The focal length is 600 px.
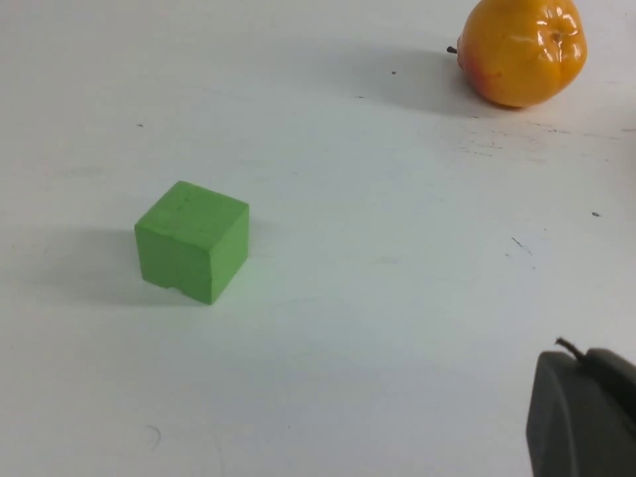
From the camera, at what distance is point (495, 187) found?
1.149 ft

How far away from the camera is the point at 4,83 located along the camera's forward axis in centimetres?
37.4

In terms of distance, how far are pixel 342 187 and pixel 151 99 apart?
0.453ft

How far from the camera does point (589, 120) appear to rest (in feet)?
1.385

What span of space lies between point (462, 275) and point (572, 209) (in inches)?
3.84

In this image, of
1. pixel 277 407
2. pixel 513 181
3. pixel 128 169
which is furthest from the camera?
pixel 513 181

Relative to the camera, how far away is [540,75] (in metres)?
0.379

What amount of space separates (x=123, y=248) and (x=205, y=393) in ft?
0.294

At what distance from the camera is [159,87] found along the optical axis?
0.389 metres

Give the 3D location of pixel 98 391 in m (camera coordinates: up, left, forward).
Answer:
(-0.058, 0.082, 0.229)

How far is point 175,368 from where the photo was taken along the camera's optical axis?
9.42 inches

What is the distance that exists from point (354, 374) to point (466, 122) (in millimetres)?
223

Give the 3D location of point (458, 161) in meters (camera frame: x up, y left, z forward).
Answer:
(0.048, -0.087, 0.365)

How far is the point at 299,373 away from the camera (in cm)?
24.2

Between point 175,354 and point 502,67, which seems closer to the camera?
point 175,354

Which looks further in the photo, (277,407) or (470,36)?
(470,36)

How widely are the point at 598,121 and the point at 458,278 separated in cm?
21.2

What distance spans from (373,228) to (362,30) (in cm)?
24.0

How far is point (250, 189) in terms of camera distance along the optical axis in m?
0.325

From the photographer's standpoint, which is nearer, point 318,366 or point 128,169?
point 318,366

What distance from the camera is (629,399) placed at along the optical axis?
3.72 inches

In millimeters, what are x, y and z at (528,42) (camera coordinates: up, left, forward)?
(122, -131, 371)

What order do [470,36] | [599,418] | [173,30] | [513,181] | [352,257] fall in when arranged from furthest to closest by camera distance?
[173,30] > [470,36] > [513,181] > [352,257] > [599,418]
